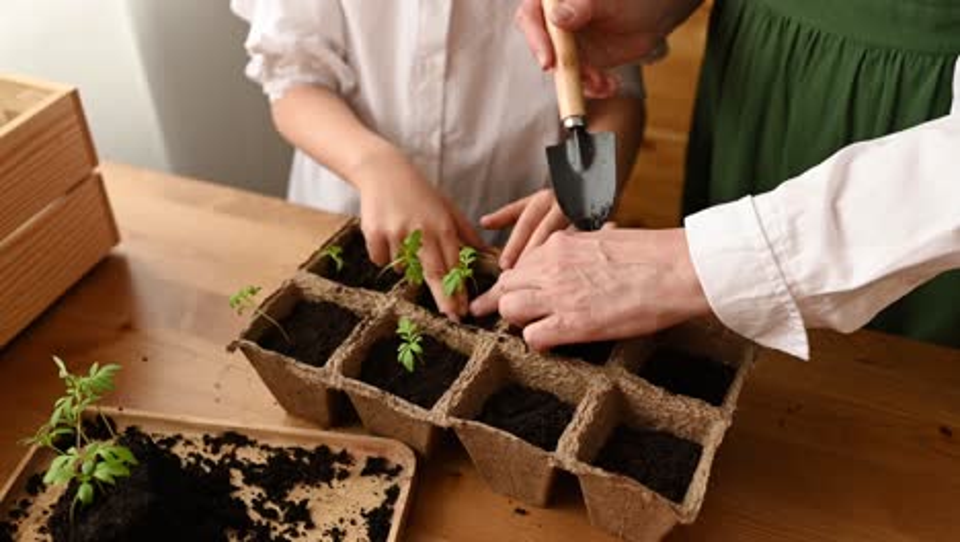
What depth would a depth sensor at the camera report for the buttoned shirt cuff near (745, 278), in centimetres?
Roughly 79.2 cm from the viewpoint.
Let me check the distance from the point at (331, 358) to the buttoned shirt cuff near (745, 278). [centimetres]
I'd say 27.7 cm.
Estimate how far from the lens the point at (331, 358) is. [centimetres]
Roughly 86.6 cm from the viewpoint.
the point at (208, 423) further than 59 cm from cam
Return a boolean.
True
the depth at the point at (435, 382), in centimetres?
It's 86.5 cm away.
